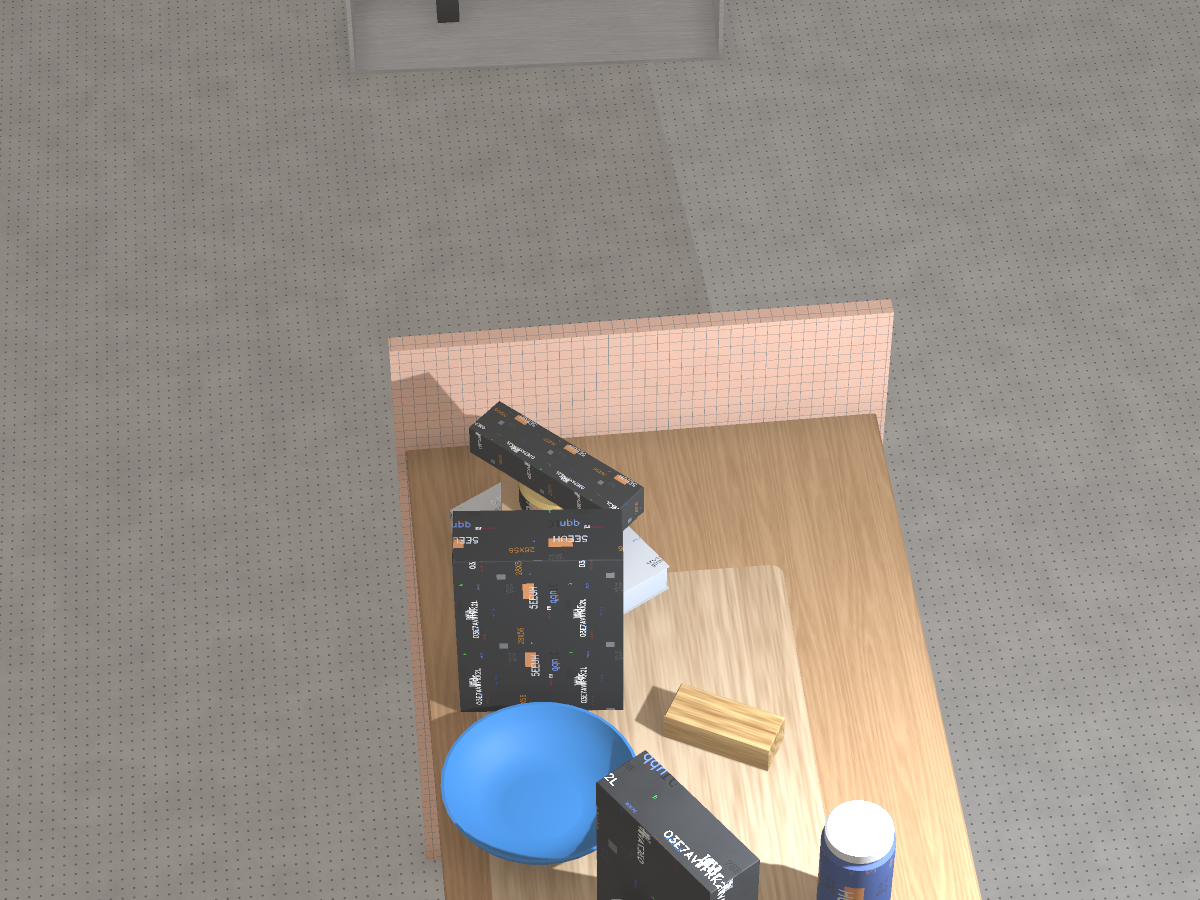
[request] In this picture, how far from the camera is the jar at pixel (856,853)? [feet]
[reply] about 10.0 feet
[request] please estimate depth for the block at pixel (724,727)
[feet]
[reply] about 10.8 feet
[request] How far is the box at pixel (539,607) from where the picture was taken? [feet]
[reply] about 10.6 feet
